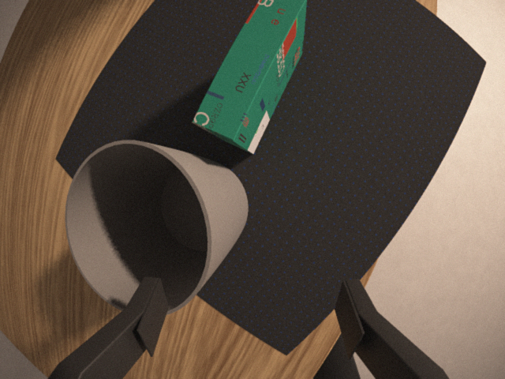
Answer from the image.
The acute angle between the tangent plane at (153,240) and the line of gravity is 2 degrees.
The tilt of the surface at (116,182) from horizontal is 89 degrees.
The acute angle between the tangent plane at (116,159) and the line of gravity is 0 degrees.
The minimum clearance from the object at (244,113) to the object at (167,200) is 2.2 centimetres.
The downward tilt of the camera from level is 82 degrees.
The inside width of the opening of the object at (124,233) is 10.8 centimetres.
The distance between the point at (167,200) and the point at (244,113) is 16.5 centimetres.
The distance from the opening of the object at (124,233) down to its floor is 14.6 centimetres.
